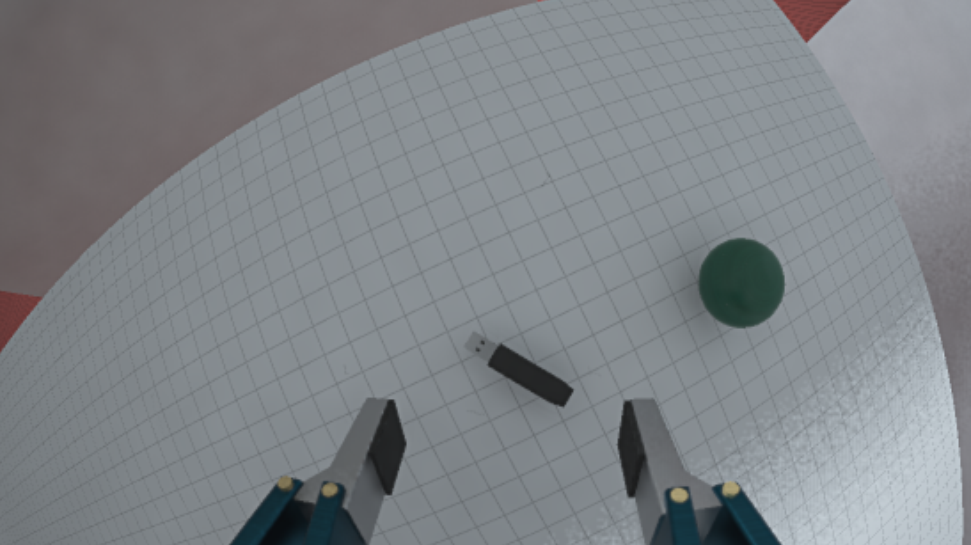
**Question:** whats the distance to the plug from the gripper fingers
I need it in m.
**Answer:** about 0.032 m

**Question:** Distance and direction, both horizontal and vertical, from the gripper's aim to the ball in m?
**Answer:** right 0.091 m / up 0.038 m

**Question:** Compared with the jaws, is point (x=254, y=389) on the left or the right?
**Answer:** left

